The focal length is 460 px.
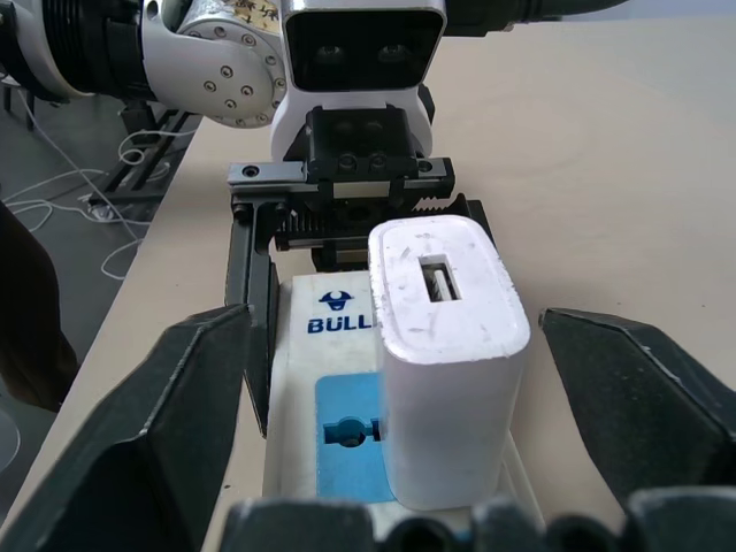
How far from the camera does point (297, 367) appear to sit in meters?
0.124

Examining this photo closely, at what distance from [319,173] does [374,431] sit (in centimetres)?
8.3

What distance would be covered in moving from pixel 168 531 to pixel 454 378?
0.047 meters

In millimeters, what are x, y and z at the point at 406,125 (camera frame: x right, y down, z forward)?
(16, -53, 162)

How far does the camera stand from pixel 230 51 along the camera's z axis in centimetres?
20.3

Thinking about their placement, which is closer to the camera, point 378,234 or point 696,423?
point 696,423

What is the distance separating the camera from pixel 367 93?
158 mm

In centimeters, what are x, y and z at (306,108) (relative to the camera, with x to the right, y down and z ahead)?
(-2.0, -5.9, 16.1)

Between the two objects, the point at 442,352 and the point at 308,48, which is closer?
the point at 442,352

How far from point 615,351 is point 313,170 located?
104mm

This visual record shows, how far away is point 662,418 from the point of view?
0.066m

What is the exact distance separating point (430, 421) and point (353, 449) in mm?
32

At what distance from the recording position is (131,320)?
18.9 centimetres

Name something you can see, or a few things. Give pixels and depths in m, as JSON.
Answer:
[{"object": "white charger", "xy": [445, 355], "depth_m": 0.071}]

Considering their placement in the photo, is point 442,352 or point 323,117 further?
point 323,117

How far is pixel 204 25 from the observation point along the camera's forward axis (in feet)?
0.646

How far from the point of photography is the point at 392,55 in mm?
137

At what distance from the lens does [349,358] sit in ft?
0.411
